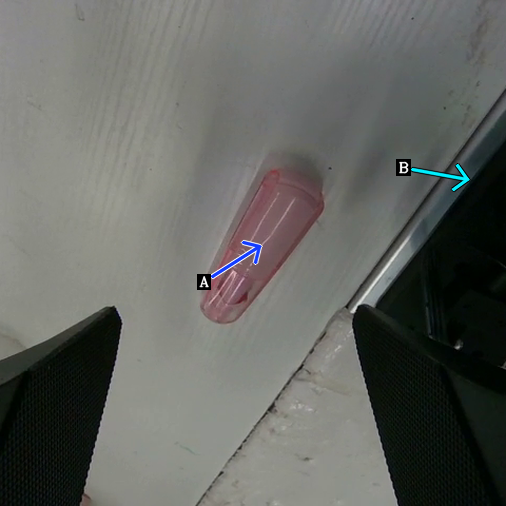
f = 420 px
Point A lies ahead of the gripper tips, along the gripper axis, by 36 mm.
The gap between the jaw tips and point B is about 103 mm.
